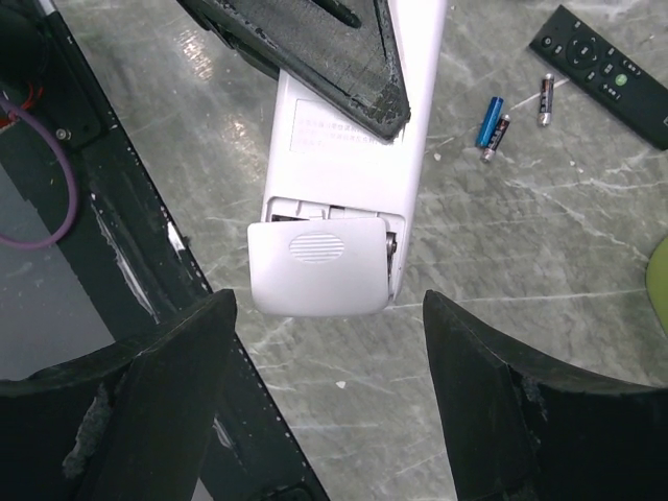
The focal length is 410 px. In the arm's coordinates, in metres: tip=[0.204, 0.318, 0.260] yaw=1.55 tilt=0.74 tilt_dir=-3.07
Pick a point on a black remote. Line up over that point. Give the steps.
Black remote: at (565, 42)
Going straight down, the gripper lands at: (326, 298)
Offset right in the picture ≈ 0.173 m
Offset up in the picture ≈ 0.163 m
Picture right, in the arm's axes = (cos(yaw), sin(yaw)) = (cos(1.55), sin(1.55)) = (0.021, 1.000)
Picture up, in the arm's axes = (-sin(yaw), cos(yaw)) = (-1.000, 0.021)
Move = offset right × picture right + offset up × picture up = 0.173 × (0.021, 1.000) + 0.163 × (-1.000, 0.021) = (-0.159, 0.176) m
New position = tip + move = (0.204, 0.318) + (-0.159, 0.176) = (0.045, 0.494) m
Distance to move = √((-0.159)² + 0.176²) = 0.237 m
Already lined up (within 0.02 m)? 0.237 ≥ 0.02, so no
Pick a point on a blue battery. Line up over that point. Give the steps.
Blue battery: at (497, 103)
Going straight down, the gripper lands at: (326, 298)
Offset right in the picture ≈ 0.120 m
Offset up in the picture ≈ 0.114 m
Picture right, in the arm's axes = (cos(yaw), sin(yaw)) = (cos(1.55), sin(1.55)) = (0.021, 1.000)
Picture up, in the arm's axes = (-sin(yaw), cos(yaw)) = (-1.000, 0.021)
Move = offset right × picture right + offset up × picture up = 0.120 × (0.021, 1.000) + 0.114 × (-1.000, 0.021) = (-0.111, 0.122) m
New position = tip + move = (0.204, 0.318) + (-0.111, 0.122) = (0.093, 0.440) m
Distance to move = √((-0.111)² + 0.122²) = 0.165 m
Already lined up (within 0.02 m)? 0.165 ≥ 0.02, so no
